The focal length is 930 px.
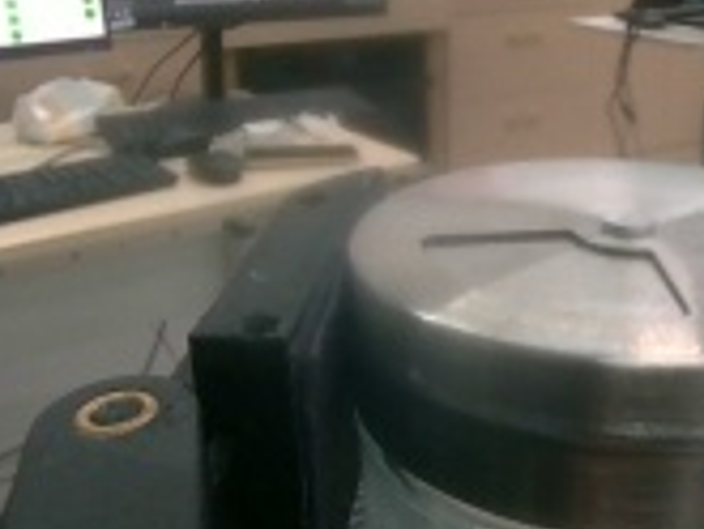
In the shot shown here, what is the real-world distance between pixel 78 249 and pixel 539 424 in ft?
3.628

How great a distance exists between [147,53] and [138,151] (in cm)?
97.7

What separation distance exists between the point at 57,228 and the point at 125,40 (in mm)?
1242

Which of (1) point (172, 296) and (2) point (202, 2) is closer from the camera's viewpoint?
(2) point (202, 2)

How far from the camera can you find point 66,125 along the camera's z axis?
145.9 centimetres

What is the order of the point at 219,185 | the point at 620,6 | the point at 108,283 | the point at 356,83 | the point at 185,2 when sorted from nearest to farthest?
1. the point at 219,185
2. the point at 185,2
3. the point at 108,283
4. the point at 356,83
5. the point at 620,6

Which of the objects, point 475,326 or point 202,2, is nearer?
point 475,326

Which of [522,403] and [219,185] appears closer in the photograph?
[522,403]

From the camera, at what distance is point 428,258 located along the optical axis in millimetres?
79

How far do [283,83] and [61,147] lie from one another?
3.975 ft

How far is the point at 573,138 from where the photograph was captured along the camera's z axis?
3.046m

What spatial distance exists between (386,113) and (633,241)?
2680mm

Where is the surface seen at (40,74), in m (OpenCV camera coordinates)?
(-0.687, -0.432, 2.205)

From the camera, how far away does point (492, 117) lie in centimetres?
288.6

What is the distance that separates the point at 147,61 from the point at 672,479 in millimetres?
2329

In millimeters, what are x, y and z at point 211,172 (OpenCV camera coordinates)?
(-182, -125, 1290)

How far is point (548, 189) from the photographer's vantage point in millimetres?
91

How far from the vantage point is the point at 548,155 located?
3025mm

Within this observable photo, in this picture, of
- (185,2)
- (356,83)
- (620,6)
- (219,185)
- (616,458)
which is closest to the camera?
(616,458)

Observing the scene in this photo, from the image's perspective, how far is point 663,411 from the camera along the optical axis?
0.206 ft

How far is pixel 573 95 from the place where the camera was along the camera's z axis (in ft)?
9.819

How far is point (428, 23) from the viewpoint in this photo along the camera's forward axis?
105.92 inches

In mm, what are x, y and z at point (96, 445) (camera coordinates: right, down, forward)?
(-17, 13, 70)
